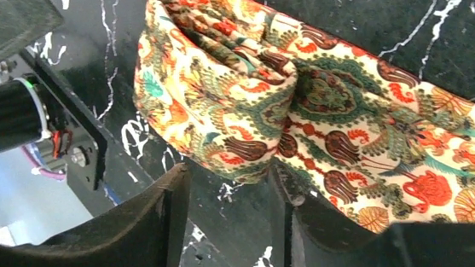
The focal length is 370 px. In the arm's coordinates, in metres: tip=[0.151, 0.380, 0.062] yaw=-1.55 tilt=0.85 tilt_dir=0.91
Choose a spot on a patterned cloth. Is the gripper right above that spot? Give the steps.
Patterned cloth: pixel (259, 90)
Going straight down, the gripper lands at: (245, 162)
Gap right in the image ~ 0.012 m
Gap up in the image ~ 0.034 m
Image right, in the arm's axes = (cos(yaw), sin(yaw)) = (cos(-1.55), sin(-1.55)) = (0.021, -1.000)
Image up, in the arm's axes = (-sin(yaw), cos(yaw)) = (1.000, 0.021)
Move = gap right * image right + gap up * image up = 0.012 * (0.021, -1.000) + 0.034 * (1.000, 0.021) = (0.034, -0.011) m
Goal = tip + move = (0.151, 0.380) + (0.034, -0.011) = (0.185, 0.369) m
Distance to move = sqrt(0.034**2 + (-0.011)**2) = 0.036 m
Lined up (within 0.02 m)? 0.036 >= 0.02, so no
